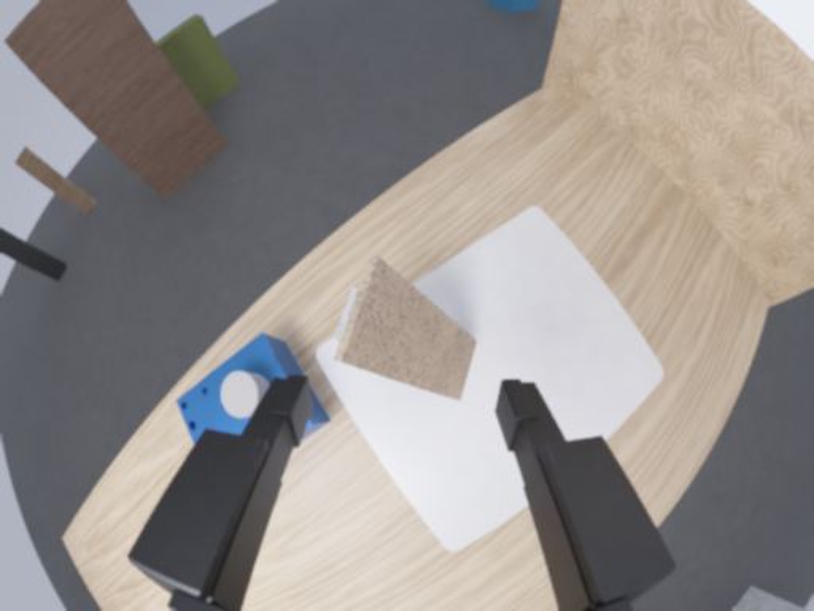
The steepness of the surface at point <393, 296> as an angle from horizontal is 64°.
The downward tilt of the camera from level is 73°.
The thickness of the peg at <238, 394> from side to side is 0.05 metres.
